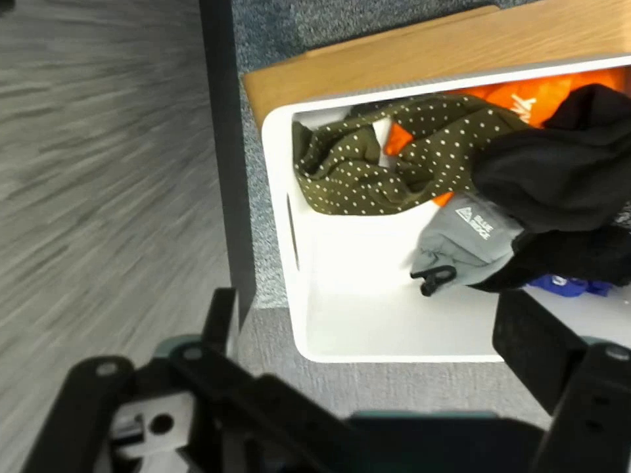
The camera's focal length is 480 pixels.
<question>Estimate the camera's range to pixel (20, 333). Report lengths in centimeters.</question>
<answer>45 centimeters</answer>
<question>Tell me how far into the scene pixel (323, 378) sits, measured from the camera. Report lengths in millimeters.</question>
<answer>1879 millimeters</answer>
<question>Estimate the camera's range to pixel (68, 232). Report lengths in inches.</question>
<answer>20 inches</answer>
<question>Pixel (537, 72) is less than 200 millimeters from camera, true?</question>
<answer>No</answer>
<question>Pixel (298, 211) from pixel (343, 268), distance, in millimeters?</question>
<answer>131 millimeters</answer>
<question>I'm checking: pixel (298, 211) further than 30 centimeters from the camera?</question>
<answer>Yes</answer>
